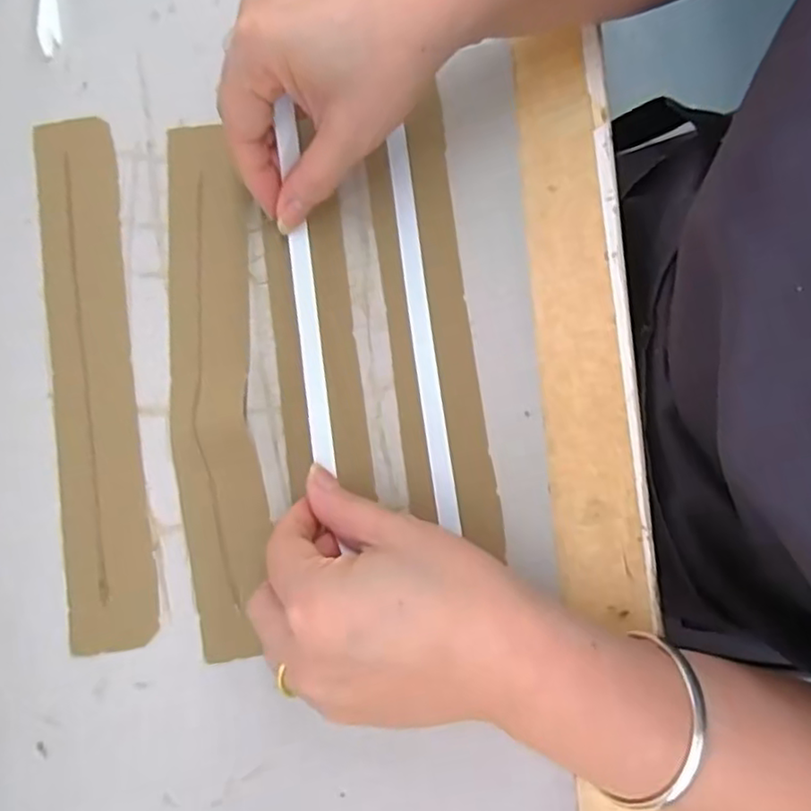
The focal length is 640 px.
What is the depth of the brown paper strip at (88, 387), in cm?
30.7
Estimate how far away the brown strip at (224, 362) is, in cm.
30.6
